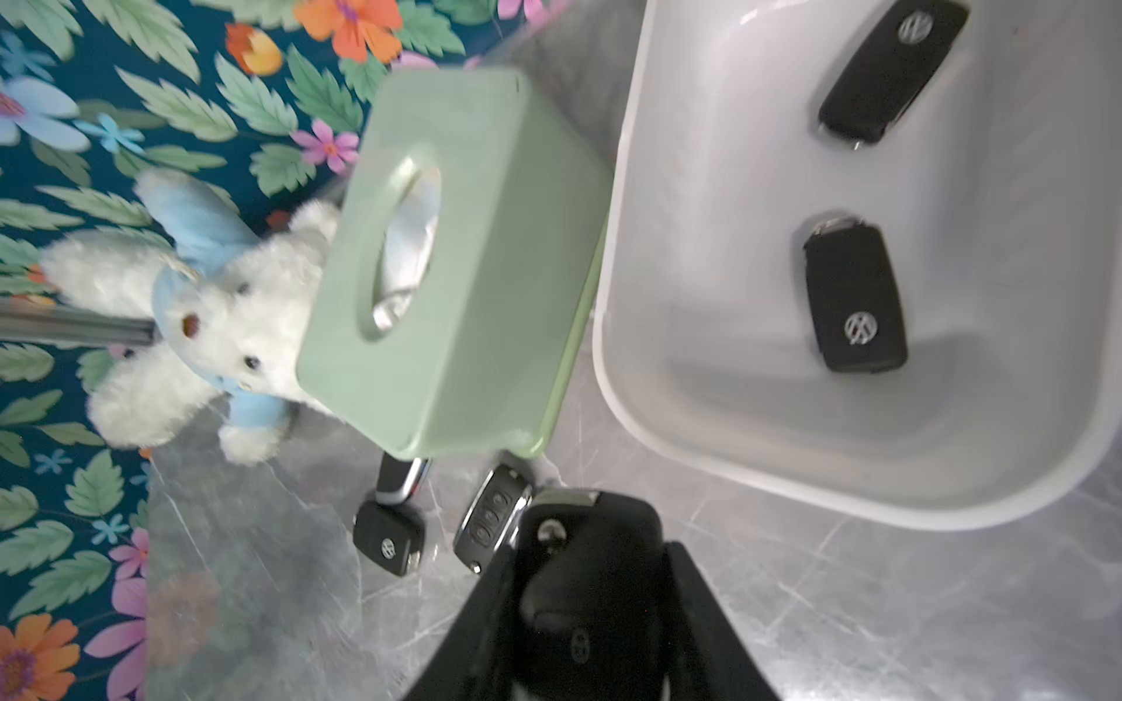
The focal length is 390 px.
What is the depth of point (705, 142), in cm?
23.0
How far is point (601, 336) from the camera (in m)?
0.172
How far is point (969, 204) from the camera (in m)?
0.175
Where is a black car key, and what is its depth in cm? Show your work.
Location: (894, 64)
Endpoints: (862, 43), (923, 89)
Apparent size = √((923 - 862)² + (89 - 43)²) = 76 px
Real size ≈ 3.5 cm
Depth = focal length × real size / apparent size = 390 × 3.5 / 76 = 18.0 cm
